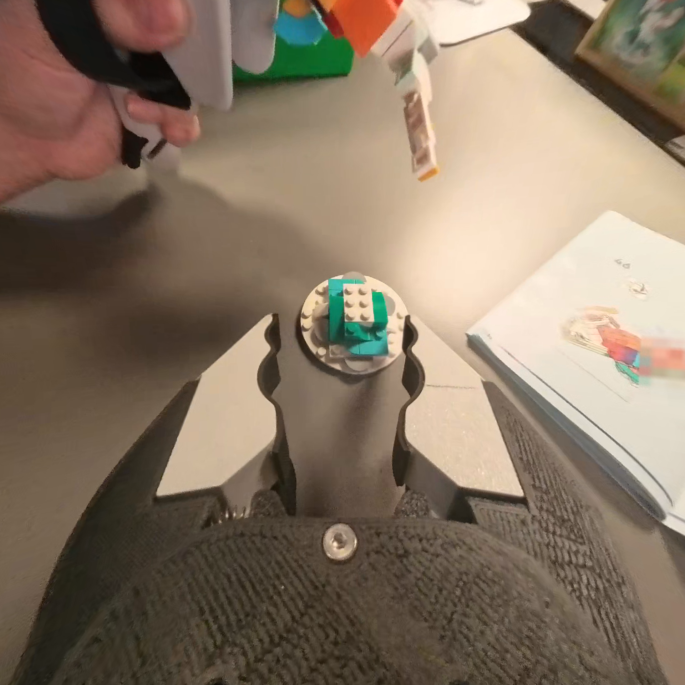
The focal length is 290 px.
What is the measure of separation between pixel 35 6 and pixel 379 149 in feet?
0.639

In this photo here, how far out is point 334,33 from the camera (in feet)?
0.351

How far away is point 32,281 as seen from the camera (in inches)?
6.56

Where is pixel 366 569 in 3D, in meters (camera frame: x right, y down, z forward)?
(0.004, 0.037, 0.047)

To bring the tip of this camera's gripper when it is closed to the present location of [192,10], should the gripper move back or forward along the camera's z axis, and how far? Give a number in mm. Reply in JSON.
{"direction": "back", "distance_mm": 57}

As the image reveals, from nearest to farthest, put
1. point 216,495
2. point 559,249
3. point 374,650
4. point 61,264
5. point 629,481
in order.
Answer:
point 374,650
point 216,495
point 629,481
point 61,264
point 559,249

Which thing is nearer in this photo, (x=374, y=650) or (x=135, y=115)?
(x=374, y=650)

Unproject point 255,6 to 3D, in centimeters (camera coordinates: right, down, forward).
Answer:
(-3.6, -14.0, 12.0)

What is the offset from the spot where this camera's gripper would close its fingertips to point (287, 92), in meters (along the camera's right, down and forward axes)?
(-0.048, -0.207, 0.100)

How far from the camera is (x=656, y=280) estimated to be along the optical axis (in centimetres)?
19.1

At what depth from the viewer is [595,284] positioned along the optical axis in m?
0.190

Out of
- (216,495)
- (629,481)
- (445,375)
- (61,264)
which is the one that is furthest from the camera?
(61,264)

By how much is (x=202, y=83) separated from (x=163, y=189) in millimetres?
110

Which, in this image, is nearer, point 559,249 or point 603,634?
point 603,634

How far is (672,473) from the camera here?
0.141 meters

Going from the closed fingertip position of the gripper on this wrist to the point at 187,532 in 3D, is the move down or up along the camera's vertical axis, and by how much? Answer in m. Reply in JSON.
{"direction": "down", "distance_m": 0.050}

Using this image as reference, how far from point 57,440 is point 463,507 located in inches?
7.01

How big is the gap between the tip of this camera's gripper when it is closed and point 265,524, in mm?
112

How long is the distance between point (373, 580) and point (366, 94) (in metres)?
0.339

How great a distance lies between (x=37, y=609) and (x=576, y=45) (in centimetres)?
61.5

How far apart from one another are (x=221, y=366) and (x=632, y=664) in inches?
4.24

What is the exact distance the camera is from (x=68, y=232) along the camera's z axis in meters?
0.181

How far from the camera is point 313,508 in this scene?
13.4 centimetres

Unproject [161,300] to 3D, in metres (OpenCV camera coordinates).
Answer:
(-0.106, -0.024, 0.168)

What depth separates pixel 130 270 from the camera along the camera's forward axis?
17.5 cm

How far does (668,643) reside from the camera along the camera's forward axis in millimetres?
123

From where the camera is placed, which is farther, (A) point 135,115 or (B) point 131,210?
(B) point 131,210
